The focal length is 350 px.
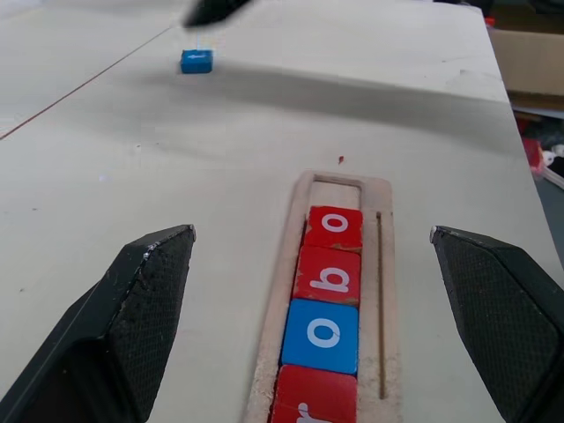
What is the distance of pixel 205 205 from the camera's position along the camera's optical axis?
8.54 inches

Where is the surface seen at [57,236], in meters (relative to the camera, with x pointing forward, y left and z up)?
(0.196, 0.128, -0.013)

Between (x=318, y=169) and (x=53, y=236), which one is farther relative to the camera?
(x=318, y=169)

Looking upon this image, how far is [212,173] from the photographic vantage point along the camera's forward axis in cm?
23.9

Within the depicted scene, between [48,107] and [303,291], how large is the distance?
0.28 m

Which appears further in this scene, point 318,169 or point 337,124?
point 337,124

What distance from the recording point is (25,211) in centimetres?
20.8

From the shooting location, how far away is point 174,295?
0.09 metres

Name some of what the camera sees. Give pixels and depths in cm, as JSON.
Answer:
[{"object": "blue tile", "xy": [196, 60], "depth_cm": 34.2}]

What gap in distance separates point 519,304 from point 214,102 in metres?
0.29

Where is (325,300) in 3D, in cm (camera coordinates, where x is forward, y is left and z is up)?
(15.9, -2.0, -4.0)

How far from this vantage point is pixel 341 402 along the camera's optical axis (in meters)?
0.13

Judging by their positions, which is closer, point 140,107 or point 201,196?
point 201,196

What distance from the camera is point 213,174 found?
0.24m

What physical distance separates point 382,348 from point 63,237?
18.0 centimetres

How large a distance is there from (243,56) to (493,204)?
0.955 ft

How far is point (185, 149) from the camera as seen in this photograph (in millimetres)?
257

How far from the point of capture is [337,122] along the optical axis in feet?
0.95
